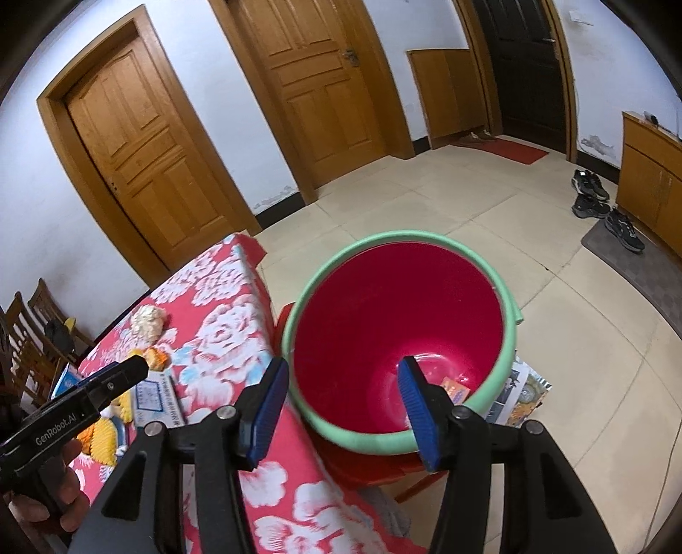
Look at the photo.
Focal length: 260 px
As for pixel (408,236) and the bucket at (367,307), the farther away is the bucket at (367,307).
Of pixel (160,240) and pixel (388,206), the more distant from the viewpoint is pixel (160,240).
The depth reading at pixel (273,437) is 0.17 meters.
